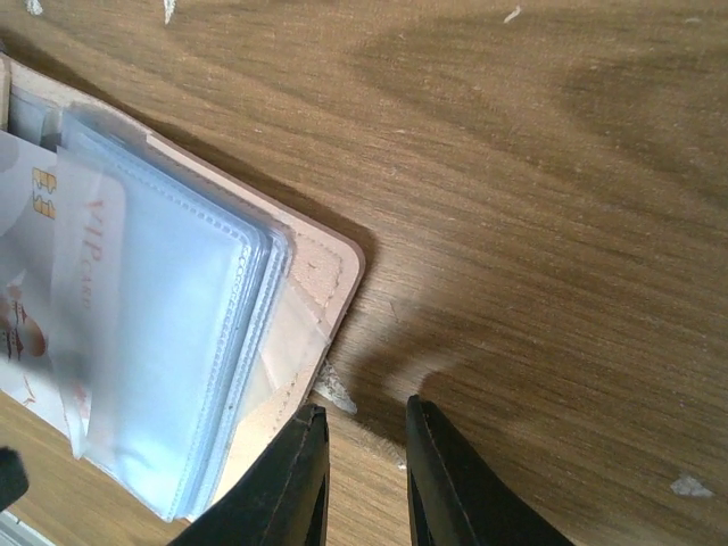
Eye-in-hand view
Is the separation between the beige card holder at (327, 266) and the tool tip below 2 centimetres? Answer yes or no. No.
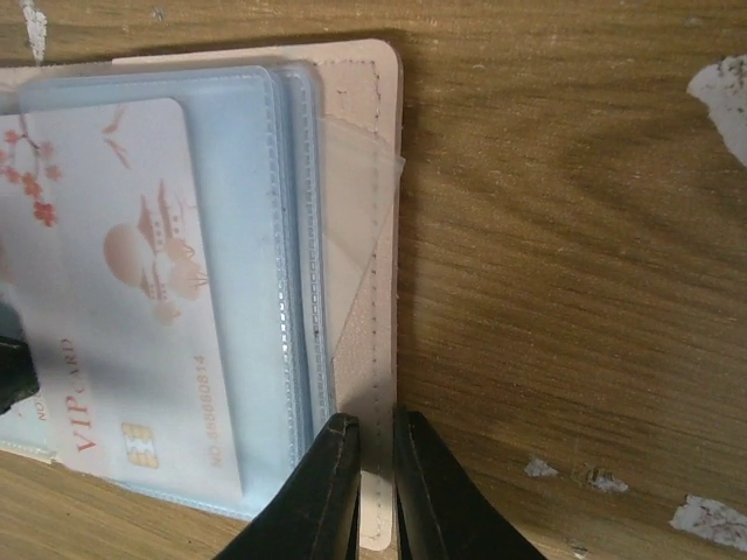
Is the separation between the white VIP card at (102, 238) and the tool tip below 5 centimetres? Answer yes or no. No.
